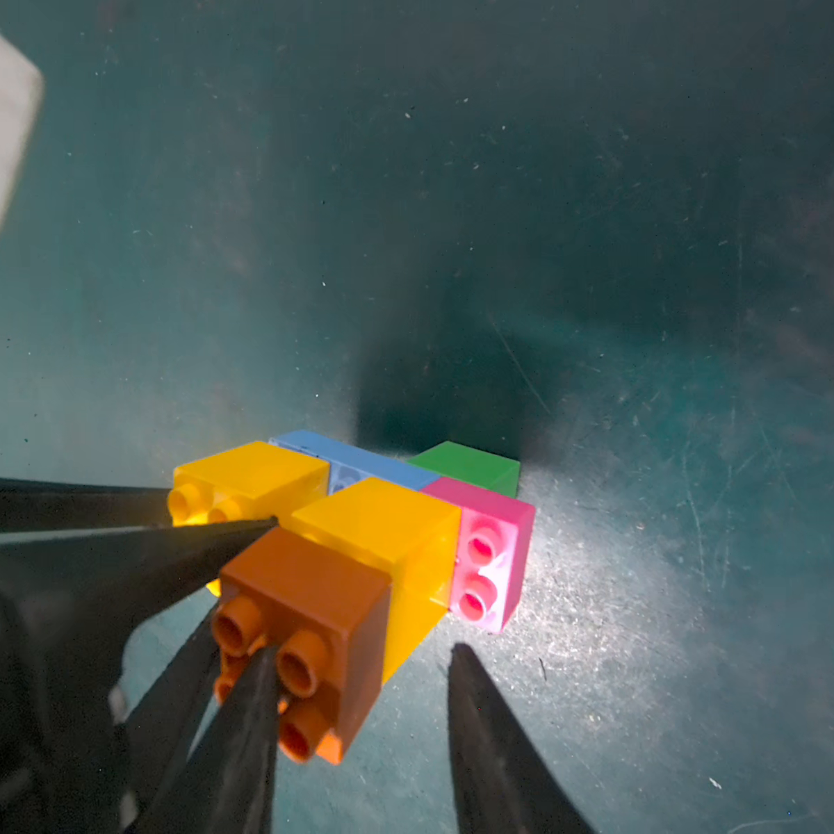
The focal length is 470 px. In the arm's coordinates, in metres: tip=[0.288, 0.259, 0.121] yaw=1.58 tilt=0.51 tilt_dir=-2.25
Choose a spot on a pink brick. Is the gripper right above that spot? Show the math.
Pink brick: pixel (496, 516)
Spot straight below the gripper: (352, 677)
Gap right in the image ≈ 0.022 m
Gap up in the image ≈ 0.019 m
Image right, in the arm's axes = (cos(yaw), sin(yaw)) = (cos(1.58), sin(1.58)) = (-0.009, 1.000)
Image up, in the arm's axes = (-sin(yaw), cos(yaw)) = (-1.000, -0.009)
Move = gap right · image right + gap up · image up = 0.022 · (-0.009, 1.000) + 0.019 · (-1.000, -0.009) = (-0.019, 0.022) m
Goal = tip + move = (0.288, 0.259) + (-0.019, 0.022) = (0.269, 0.281) m
Distance to move = √((-0.019)² + 0.022²) = 0.029 m
Lined up (within 0.02 m)? 0.029 ≥ 0.02, so no
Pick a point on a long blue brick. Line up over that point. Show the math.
Long blue brick: pixel (357, 464)
Spot straight below the gripper: (352, 677)
Gap right in the image ≈ -0.025 m
Gap up in the image ≈ 0.024 m
Image right, in the arm's axes = (cos(yaw), sin(yaw)) = (cos(1.58), sin(1.58)) = (-0.009, 1.000)
Image up, in the arm's axes = (-sin(yaw), cos(yaw)) = (-1.000, -0.009)
Move = gap right · image right + gap up · image up = -0.025 · (-0.009, 1.000) + 0.024 · (-1.000, -0.009) = (-0.024, -0.025) m
Goal = tip + move = (0.288, 0.259) + (-0.024, -0.025) = (0.264, 0.234) m
Distance to move = √((-0.024)² + (-0.025)²) = 0.035 m
Lined up before the move (within 0.02 m)? 0.035 ≥ 0.02, so no
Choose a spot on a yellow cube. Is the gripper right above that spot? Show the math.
Yellow cube: pixel (394, 528)
Spot straight below the gripper: (352, 677)
Gap right in the image ≈ 0.000 m
Gap up in the image ≈ 0.020 m
Image right, in the arm's axes = (cos(yaw), sin(yaw)) = (cos(1.58), sin(1.58)) = (-0.009, 1.000)
Image up, in the arm's axes = (-sin(yaw), cos(yaw)) = (-1.000, -0.009)
Move = gap right · image right + gap up · image up = 0.000 · (-0.009, 1.000) + 0.020 · (-1.000, -0.009) = (-0.020, 0.000) m
Goal = tip + move = (0.288, 0.259) + (-0.020, 0.000) = (0.268, 0.259) m
Distance to move = √((-0.020)² + 0.000²) = 0.02000 m
Lined up (within 0.02 m)? 0.02000 ≥ 0.02, so no
